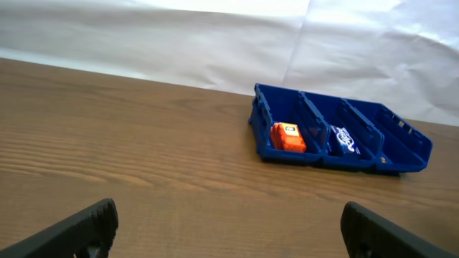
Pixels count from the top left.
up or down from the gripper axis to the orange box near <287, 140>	down
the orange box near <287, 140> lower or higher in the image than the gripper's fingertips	higher
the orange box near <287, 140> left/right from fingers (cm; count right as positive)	8.8
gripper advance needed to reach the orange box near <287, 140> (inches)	10.8
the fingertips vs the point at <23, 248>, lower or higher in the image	higher
